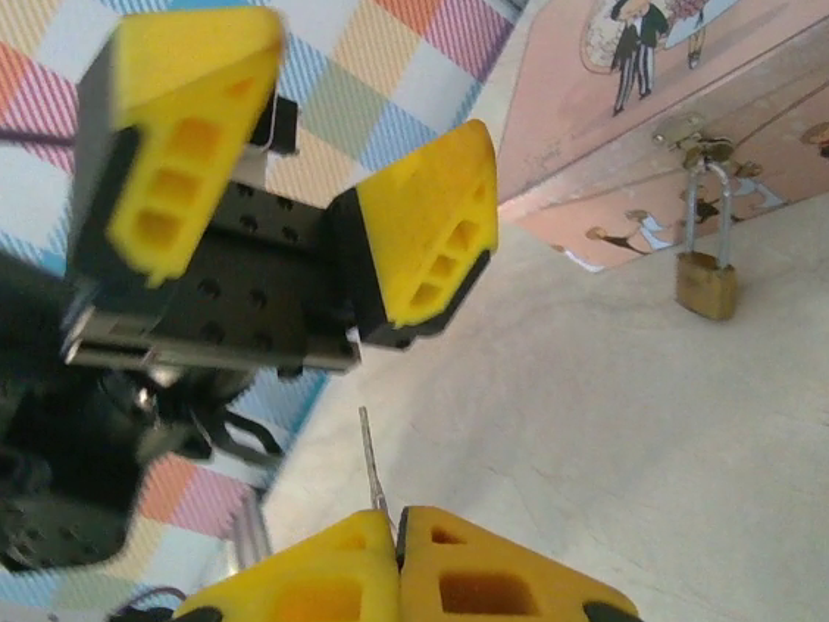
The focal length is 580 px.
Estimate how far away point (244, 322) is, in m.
0.174
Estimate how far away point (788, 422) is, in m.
0.230
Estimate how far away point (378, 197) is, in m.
0.199
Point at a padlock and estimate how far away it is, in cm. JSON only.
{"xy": [706, 275], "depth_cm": 26.6}
